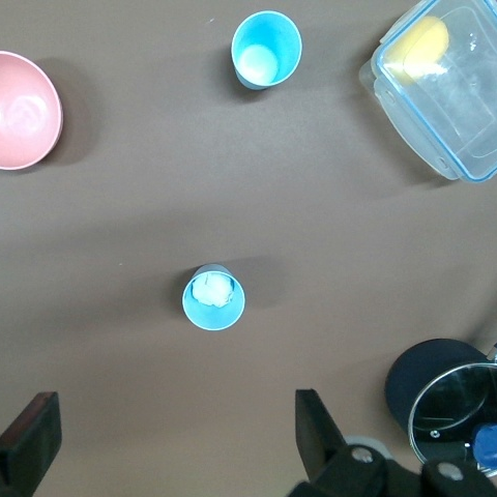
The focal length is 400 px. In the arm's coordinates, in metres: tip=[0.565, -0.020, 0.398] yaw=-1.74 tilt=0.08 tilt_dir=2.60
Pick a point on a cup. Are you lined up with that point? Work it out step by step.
Cup: at (213, 297)
Spot straight below the gripper: (203, 236)
Error right in the image ≈ 0.013 m
Error up in the image ≈ -0.084 m
Image right, in the arm's axes = (cos(yaw), sin(yaw)) = (cos(-1.74), sin(-1.74)) = (-0.168, -0.986)
Image up, in the arm's axes = (-sin(yaw), cos(yaw)) = (0.986, -0.168)
Move = error right × image right + error up × image up = 0.013 × (-0.168, -0.986) + (-0.084) × (0.986, -0.168) = (-0.085, 0.001) m
Target = tip + move = (0.565, -0.020) + (-0.085, 0.001) = (0.480, -0.019) m
Distance to move = √((-0.085)² + 0.001²) = 0.085 m
Lined up (within 0.02 m)? 0.085 ≥ 0.02, so no
